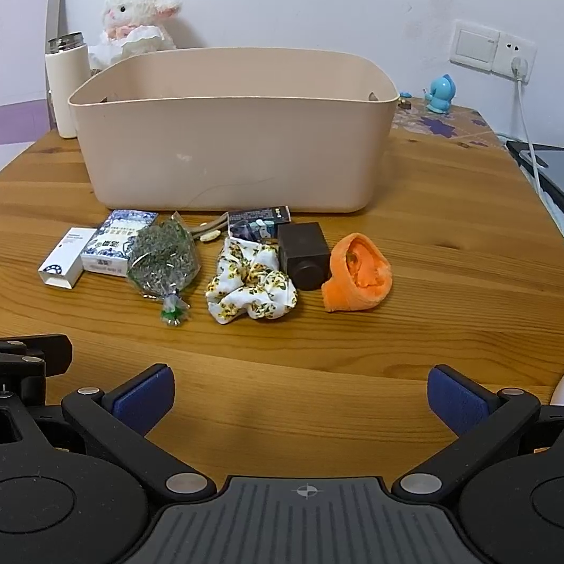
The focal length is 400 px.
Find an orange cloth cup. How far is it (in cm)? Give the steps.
Location: (360, 283)
Edge pixels: (354, 233), (358, 310)
Apparent size = √((358 - 354)² + (310 - 233)²) = 77 px
Real size ≈ 5.9 cm
Depth = focal length × real size / apparent size = 400 × 5.9 / 77 = 30.6 cm
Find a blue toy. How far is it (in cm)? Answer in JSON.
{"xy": [443, 88], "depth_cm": 61.1}
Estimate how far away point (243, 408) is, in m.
0.23
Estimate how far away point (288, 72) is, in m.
0.45
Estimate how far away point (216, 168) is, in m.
0.32
